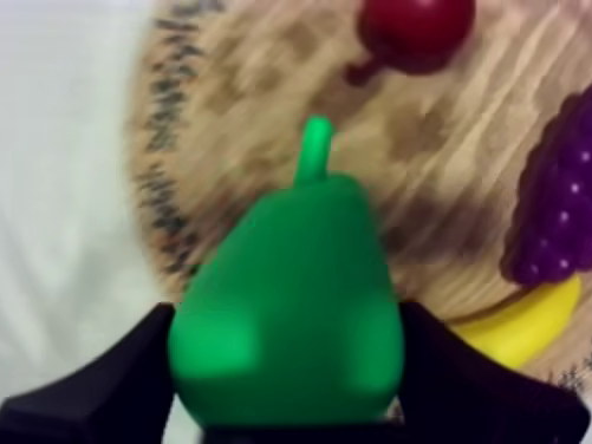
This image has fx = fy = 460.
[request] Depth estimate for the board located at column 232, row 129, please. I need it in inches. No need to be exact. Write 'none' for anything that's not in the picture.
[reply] about 9 inches
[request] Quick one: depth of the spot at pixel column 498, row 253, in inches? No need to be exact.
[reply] about 9 inches
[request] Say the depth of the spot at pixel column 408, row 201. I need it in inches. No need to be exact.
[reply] about 9 inches
